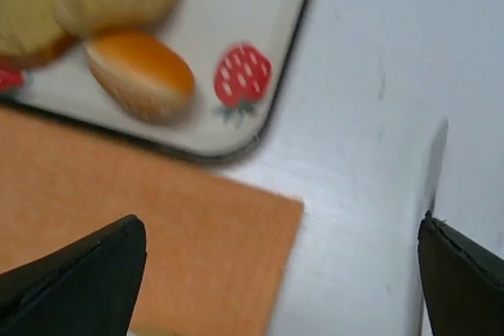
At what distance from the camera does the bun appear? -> ~0.341 meters
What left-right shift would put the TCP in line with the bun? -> 0.105 meters left
